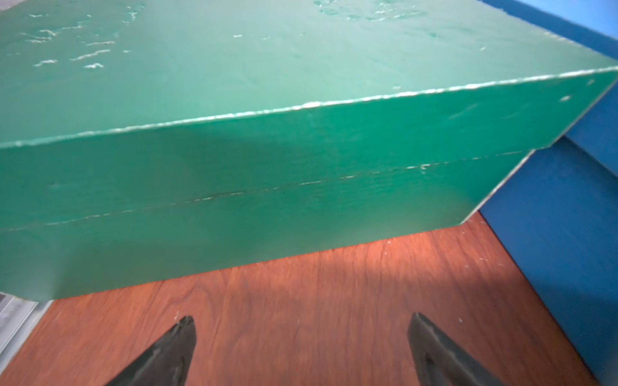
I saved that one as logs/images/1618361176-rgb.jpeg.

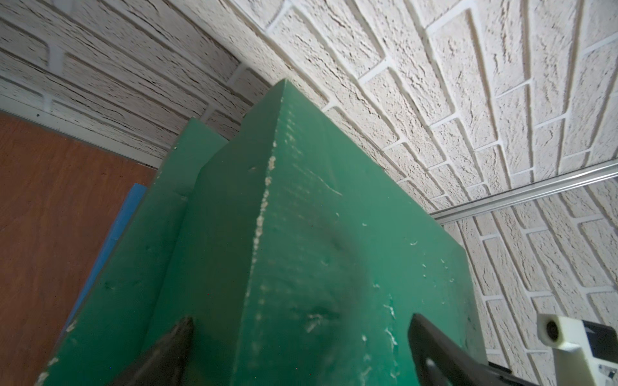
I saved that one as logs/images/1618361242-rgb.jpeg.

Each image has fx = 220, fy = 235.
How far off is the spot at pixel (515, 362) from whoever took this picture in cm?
52.0 cm.
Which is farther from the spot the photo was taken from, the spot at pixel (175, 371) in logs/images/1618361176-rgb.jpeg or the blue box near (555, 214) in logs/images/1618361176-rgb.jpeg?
The blue box near (555, 214) in logs/images/1618361176-rgb.jpeg.
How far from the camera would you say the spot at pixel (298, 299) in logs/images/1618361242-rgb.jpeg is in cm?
9.6 cm.
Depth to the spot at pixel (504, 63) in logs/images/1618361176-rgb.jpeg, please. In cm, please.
9.2 cm.
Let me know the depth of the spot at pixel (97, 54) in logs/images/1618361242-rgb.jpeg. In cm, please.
26.7 cm.
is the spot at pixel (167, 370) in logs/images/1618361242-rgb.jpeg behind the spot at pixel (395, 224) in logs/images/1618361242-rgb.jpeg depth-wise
No.
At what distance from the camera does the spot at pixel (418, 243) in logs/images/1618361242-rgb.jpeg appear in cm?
19.8 cm.
